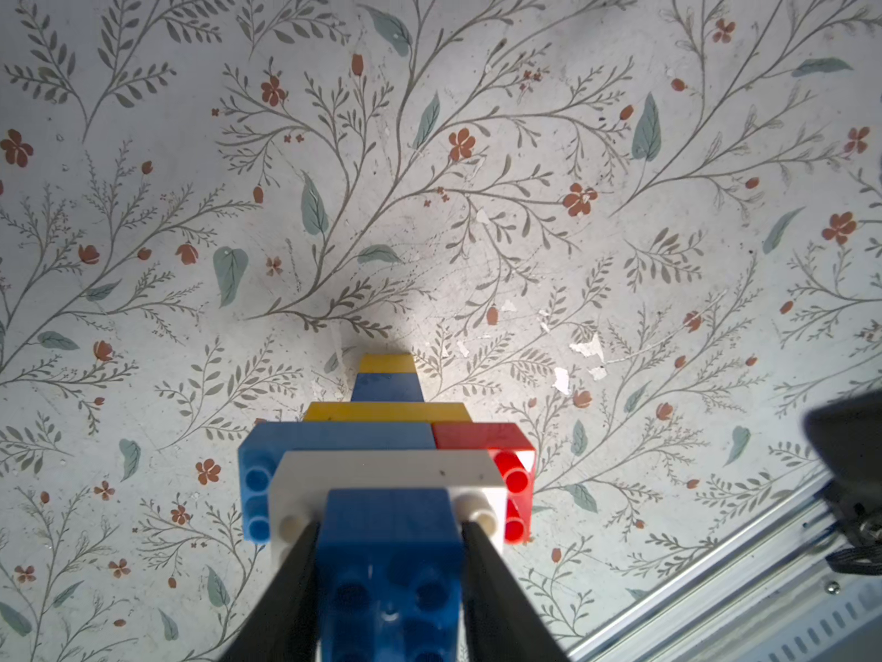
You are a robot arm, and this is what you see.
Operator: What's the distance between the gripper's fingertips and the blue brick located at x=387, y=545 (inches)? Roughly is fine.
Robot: 1 inch
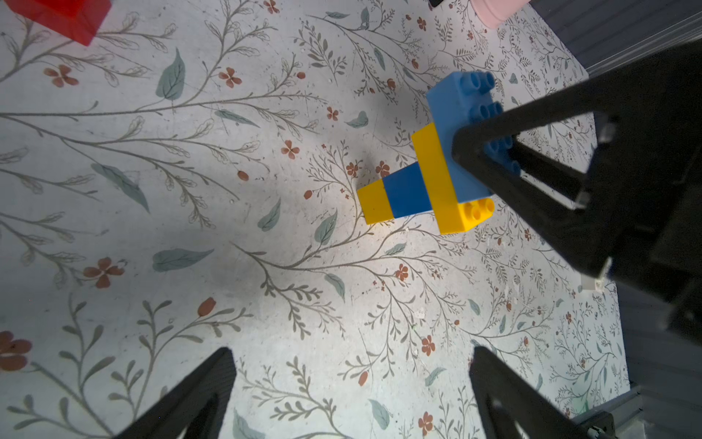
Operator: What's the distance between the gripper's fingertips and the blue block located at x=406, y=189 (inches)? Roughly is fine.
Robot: 5 inches
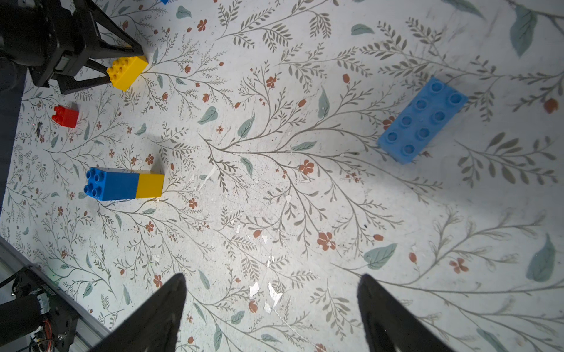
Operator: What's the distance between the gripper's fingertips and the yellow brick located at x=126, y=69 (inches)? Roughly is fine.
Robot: 15 inches
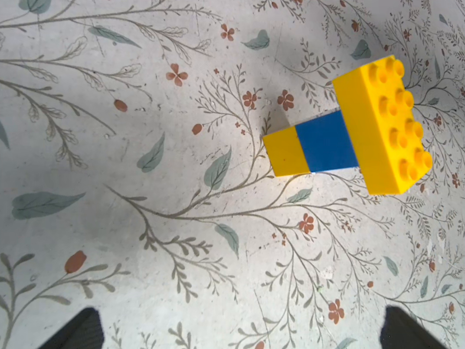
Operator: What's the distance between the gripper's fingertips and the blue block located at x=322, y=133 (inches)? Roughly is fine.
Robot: 4 inches
